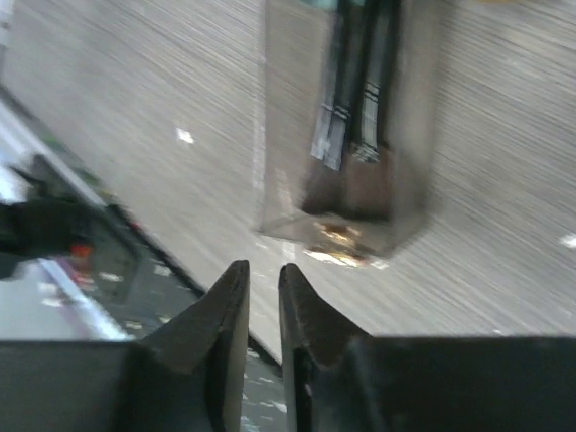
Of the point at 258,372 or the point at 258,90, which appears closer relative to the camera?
the point at 258,90

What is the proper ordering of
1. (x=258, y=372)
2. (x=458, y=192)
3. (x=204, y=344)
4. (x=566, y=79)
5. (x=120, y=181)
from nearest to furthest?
(x=204, y=344) → (x=566, y=79) → (x=458, y=192) → (x=258, y=372) → (x=120, y=181)

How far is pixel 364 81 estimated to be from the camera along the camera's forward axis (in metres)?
0.256

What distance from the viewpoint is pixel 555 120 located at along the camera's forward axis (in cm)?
22.2

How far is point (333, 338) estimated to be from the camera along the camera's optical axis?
8.1 cm

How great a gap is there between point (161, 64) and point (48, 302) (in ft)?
1.095

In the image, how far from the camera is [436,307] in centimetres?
26.7

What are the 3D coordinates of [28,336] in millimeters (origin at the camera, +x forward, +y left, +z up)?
(559, 344, -160)

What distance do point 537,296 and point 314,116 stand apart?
17.0 centimetres

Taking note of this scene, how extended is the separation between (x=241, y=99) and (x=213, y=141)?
42mm

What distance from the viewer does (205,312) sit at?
0.315 ft

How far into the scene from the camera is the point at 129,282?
1.372 ft

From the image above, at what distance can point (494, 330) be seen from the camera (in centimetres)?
25.0

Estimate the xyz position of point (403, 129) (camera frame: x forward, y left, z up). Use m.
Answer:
(0.264, -0.069, 0.052)

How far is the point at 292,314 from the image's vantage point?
0.314ft

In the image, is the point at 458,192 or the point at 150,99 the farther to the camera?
the point at 150,99

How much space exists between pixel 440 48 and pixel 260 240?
177 mm
